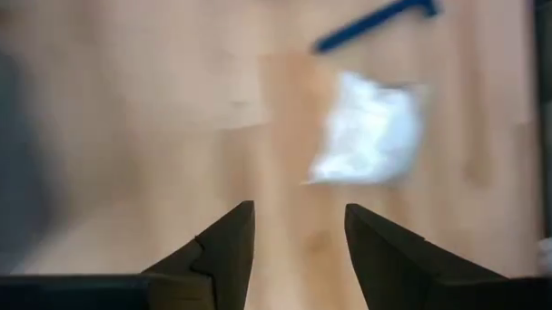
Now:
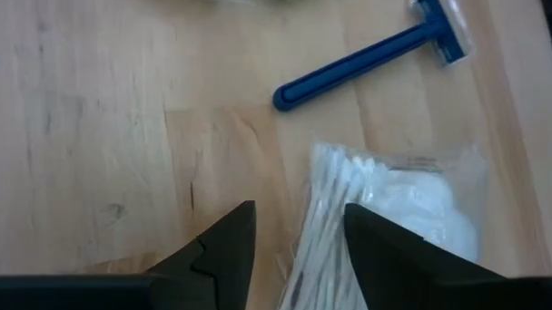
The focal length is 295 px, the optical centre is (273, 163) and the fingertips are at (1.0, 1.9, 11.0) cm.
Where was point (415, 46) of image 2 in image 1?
[402, 9]
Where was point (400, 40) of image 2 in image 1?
[393, 7]
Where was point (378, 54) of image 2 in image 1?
[377, 18]
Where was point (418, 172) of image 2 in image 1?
[396, 90]
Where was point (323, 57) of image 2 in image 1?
[343, 14]
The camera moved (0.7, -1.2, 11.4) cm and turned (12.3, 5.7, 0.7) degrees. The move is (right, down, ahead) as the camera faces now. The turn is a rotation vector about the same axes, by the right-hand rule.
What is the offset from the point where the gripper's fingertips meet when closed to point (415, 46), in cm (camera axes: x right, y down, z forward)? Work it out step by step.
Match in image 1: (402, 9)
Lens distortion: small
Without the rotation = (402, 9) rotated by (-12.3, -5.7, -0.7) degrees = (358, 85)
Shift in x = 358 - 415 = -57 px
Pixels from centre = 358 - 273 = 85 px
Depth = (focal length * move right - pixels from centre * move ahead) / shift = (295 * 0.7 - 85 * 11.4) / (-57) = (206.5 - 969) / (-57) = -762.5 / (-57) = 13.4 cm
Right of the camera = (x - centre x) * depth / focal length = (415 - 273) * 13.4 / 295 = 6.5 cm
Down from the camera = (y - centre y) * depth / focal length = (46 - 163) * 13.4 / 295 = -5.3 cm
From the fingertips = (right, down, depth) - fingertips = (6.5, -5.3, 13.4) - (1.0, 1.9, 11.0) = (5.5, -7.2, 2.4) cm
Between the fingers? no
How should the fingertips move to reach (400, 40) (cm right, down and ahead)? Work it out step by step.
Match in image 1: (393, 7)
Lens distortion: small
Without the rotation = (393, 7) rotated by (-12.3, -5.7, -0.7) degrees = (350, 83)
Shift in x = 350 - 400 = -50 px
Pixels from centre = 350 - 273 = 77 px
Depth = (focal length * move right - pixels from centre * move ahead) / shift = (295 * 0.7 - 77 * 11.4) / (-50) = (206.5 - 877.8) / (-50) = -671.3 / (-50) = 13.4 cm
Right of the camera = (x - centre x) * depth / focal length = (400 - 273) * 13.4 / 295 = 5.8 cm
Down from the camera = (y - centre y) * depth / focal length = (40 - 163) * 13.4 / 295 = -5.6 cm
From the fingertips = (right, down, depth) - fingertips = (5.8, -5.6, 13.4) - (1.0, 1.9, 11.0) = (4.8, -7.5, 2.4) cm
Between the fingers? no
